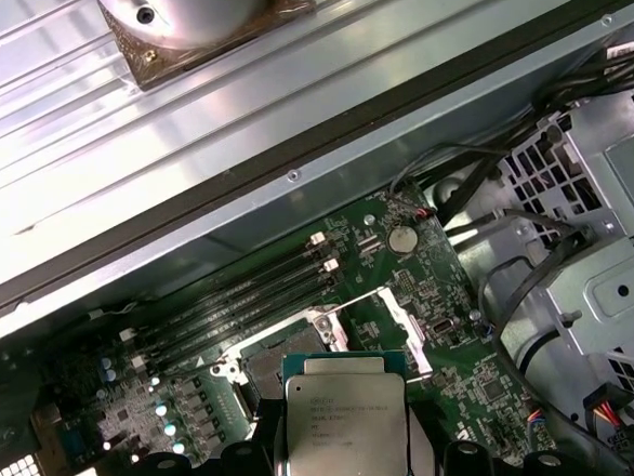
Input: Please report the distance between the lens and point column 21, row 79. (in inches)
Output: Around 13.7 in.
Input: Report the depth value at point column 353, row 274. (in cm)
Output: I'd estimate 30.8 cm.
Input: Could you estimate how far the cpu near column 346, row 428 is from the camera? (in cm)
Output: It's 14.8 cm away.
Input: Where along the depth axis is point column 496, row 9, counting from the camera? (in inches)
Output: Estimated at 13.2 in.
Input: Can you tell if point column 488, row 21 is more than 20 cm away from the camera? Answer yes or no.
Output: Yes.
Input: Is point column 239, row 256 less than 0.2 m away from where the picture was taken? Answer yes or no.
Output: No.
